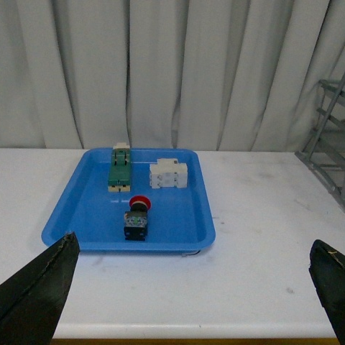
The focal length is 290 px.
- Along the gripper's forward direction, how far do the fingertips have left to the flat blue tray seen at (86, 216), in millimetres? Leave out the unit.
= 332
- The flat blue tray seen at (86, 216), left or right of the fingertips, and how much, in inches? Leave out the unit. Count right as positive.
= -5.8
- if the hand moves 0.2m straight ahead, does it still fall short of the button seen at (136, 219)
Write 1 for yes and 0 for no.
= 1
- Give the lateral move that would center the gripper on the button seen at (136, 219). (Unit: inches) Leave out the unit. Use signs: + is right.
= -2.0
